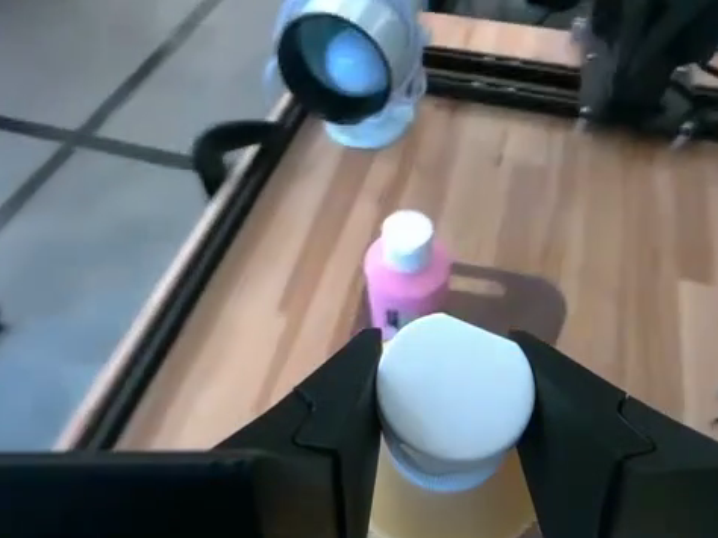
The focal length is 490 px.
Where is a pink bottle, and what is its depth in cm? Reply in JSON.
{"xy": [406, 259], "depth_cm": 26.8}
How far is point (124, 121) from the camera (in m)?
1.98
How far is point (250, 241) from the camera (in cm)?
47.6
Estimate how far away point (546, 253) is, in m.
0.47
